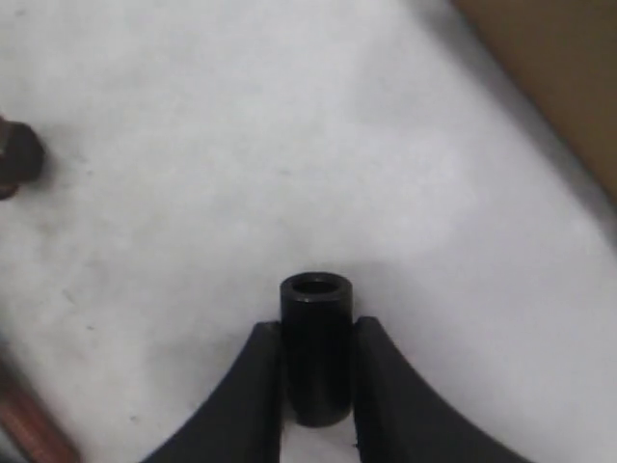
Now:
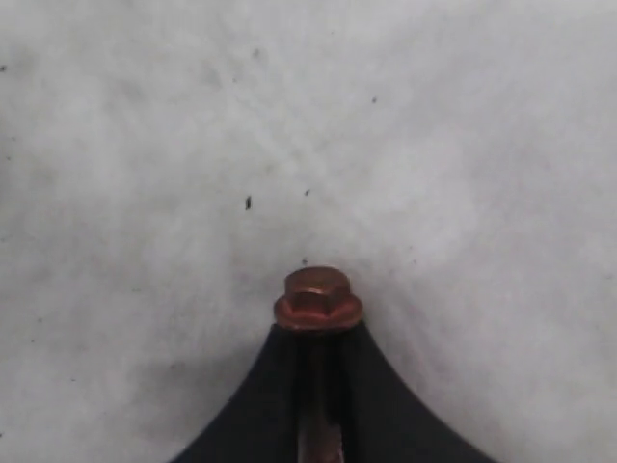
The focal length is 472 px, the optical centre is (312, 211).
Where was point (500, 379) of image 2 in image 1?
[187, 285]
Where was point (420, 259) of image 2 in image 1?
[78, 175]
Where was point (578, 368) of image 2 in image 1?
[262, 267]
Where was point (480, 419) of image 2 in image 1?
[177, 327]
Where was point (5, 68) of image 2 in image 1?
out of view
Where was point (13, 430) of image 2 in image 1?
out of view
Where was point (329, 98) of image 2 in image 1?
out of view
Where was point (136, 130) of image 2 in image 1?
out of view
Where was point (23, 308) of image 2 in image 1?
out of view
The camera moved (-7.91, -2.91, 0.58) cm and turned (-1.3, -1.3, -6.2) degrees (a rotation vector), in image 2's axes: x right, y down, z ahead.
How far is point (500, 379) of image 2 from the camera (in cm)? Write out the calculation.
Match in image 1: (187, 285)
Lens distortion: small
Without the rotation = (187, 285) rotated by (1.3, 1.3, 6.2) degrees = (192, 260)
Parallax in x = 192 − 500 = -308 px
Pixels from centre = 192 − 312 = -120 px
Depth = (focal length × move right − pixels from centre × move ahead) ÷ parallax = (472 × (-7.91) − (-120) × 0.58) ÷ (-308) = (-3733.52 − (-69.6)) ÷ (-308) = -3663.92 ÷ (-308) = 11.9 cm
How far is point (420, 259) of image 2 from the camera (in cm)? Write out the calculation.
Match in image 1: (78, 175)
Lens distortion: small
Without the rotation = (78, 175) rotated by (1.3, 1.3, 6.2) degrees = (96, 140)
Parallax in x = 96 − 420 = -324 px
Pixels from centre = 96 − 312 = -216 px
Depth = (focal length × move right − pixels from centre × move ahead) ÷ parallax = (472 × (-7.91) − (-216) × 0.58) ÷ (-324) = (-3733.52 − (-125.28)) ÷ (-324) = -3608.24 ÷ (-324) = 11.1 cm
